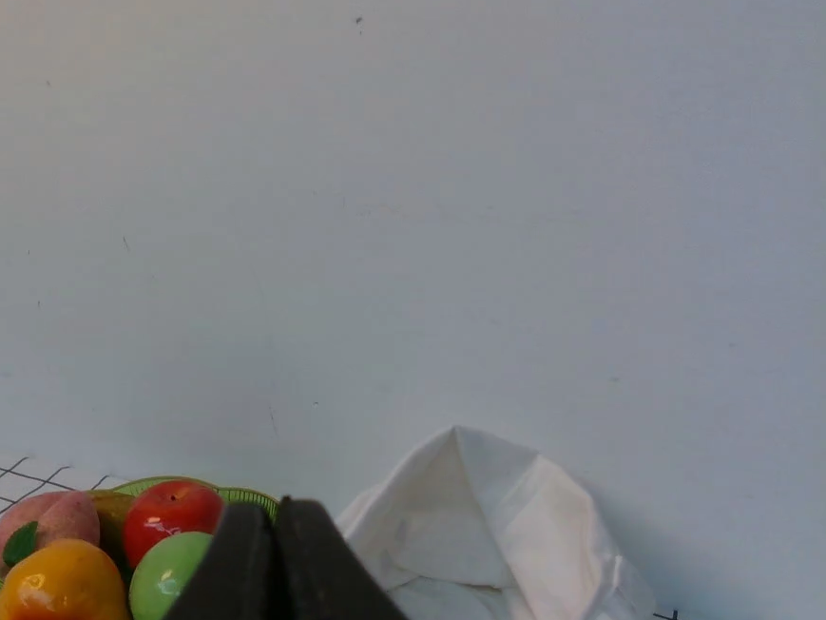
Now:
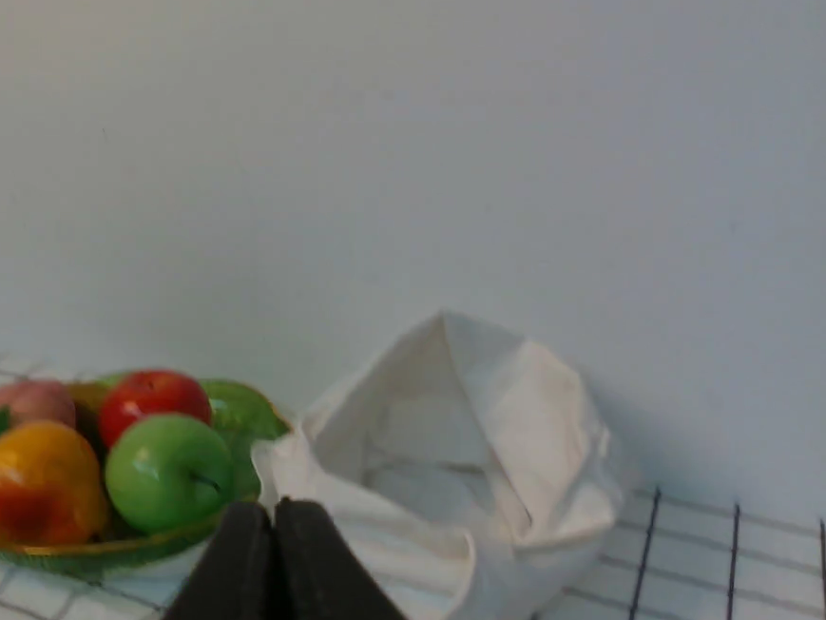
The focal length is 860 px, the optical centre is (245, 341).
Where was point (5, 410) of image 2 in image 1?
[32, 526]
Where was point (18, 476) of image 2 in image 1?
[46, 600]
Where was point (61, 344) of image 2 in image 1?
[85, 450]
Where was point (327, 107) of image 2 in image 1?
[342, 236]
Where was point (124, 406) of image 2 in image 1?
[148, 521]
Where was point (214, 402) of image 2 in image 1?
hidden
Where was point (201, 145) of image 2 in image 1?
[223, 267]
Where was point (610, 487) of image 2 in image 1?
[625, 618]
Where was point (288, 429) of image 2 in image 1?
hidden
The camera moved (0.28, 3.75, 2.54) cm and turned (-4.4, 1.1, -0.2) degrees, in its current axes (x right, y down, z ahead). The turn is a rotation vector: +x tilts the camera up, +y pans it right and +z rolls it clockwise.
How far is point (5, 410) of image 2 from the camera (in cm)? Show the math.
Same point in image 1: (32, 526)
Lens distortion: small
Corrected for the turn = (32, 526) rotated by (4.4, -1.1, 0.2) degrees = (17, 458)
Parallax in y = 458 - 410 = 48 px
Pixels from centre = 458 - 341 = 117 px
Depth = (focal length * move down - pixels from centre * move ahead) / parallax = (860 * 3.75 - 117 * 2.54) / 48 = (3225 - 297.18) / 48 = 2927.82 / 48 = 61.0 cm
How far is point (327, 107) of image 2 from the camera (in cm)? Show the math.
Same point in image 1: (342, 236)
Lens distortion: small
Corrected for the turn = (342, 236) rotated by (4.4, -1.1, 0.2) degrees = (327, 169)
Parallax in y = 169 - 107 = 62 px
Pixels from centre = 169 - 341 = -172 px
Depth = (focal length * move down - pixels from centre * move ahead) / parallax = (860 * 3.75 - (-172) * 2.54) / 62 = (3225 - (-436.88)) / 62 = 3661.88 / 62 = 59.1 cm
